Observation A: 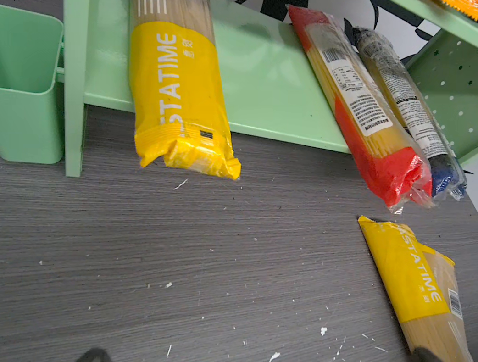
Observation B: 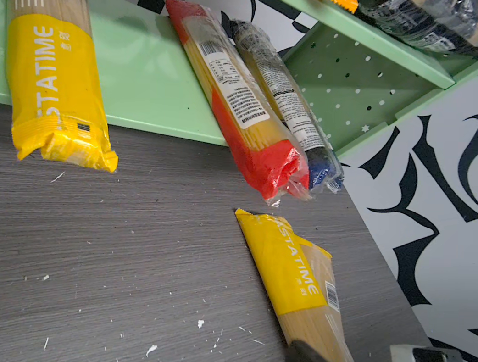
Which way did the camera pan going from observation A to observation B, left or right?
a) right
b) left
a
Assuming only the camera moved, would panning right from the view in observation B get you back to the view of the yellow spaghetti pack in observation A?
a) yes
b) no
b
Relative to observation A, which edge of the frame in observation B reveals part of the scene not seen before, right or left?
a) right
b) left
a
